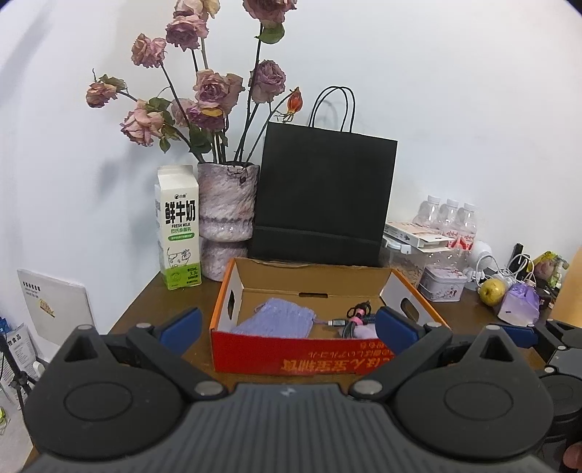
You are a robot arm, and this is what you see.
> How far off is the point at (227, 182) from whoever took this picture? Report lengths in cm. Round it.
47 centimetres
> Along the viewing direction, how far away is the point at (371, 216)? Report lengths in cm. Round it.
50 centimetres
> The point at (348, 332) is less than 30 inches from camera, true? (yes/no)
yes
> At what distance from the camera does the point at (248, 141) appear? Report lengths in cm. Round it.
55 centimetres
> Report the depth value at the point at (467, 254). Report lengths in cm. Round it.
61 centimetres
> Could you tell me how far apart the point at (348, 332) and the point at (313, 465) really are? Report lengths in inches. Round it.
14 inches
